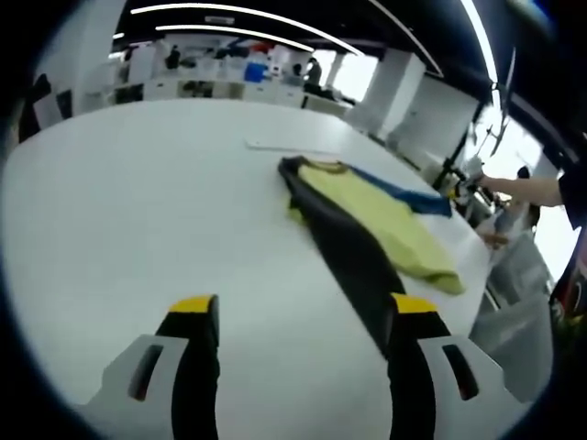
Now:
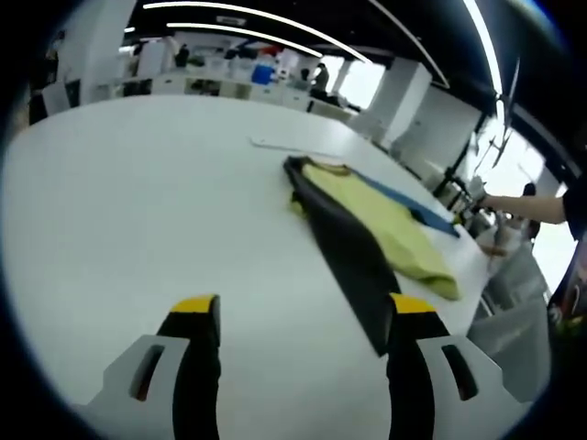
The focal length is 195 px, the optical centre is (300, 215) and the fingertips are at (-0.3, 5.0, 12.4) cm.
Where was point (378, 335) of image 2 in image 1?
[380, 335]
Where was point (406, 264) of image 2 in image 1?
[409, 263]
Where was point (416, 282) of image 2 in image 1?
[419, 280]
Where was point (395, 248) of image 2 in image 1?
[397, 248]
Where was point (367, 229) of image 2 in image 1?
[366, 229]
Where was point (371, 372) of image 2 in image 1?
[371, 373]
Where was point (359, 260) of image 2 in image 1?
[361, 263]
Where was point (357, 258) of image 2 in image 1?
[359, 261]
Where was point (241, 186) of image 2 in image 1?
[237, 193]
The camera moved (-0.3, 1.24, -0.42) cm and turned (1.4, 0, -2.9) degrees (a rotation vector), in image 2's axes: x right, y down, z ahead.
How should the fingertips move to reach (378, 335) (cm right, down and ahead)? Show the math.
Same point in image 1: (380, 335)
Lens distortion: too large to triangulate
Depth by eye ≈ 17.9 cm
Right of the camera ≈ 9.0 cm
Down from the camera ≈ 13.8 cm
From the fingertips = (right, down, depth) − fingertips = (9.0, 13.8, 17.9) − (-0.3, 5.0, 12.4) = (9.3, 8.8, 5.5) cm
Between the fingers? no
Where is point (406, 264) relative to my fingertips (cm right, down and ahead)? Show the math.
Same point in image 1: (409, 263)
Lens distortion: large, but it has little effect on this depth
With the camera's turn undone = (409, 263) rotated by (-1.4, 0, 2.9) degrees = (407, 274)
Shift in y = 274 − 264 = 10 px
Pixels from centre = 274 − 215 = 59 px
Depth = (focal length × move down − pixels from centre × move ahead) / shift = (195 × 1.24 − 59 × (-0.42)) / 10 = (241.8 − (-24.78)) / 10 = 266.58 / 10 = 26.7 cm
Right of the camera ≈ 16.7 cm
Down from the camera ≈ 7.7 cm
From the fingertips = (right, down, depth) − fingertips = (16.7, 7.7, 26.7) − (-0.3, 5.0, 12.4) = (17.0, 2.7, 14.3) cm
Between the fingers? no
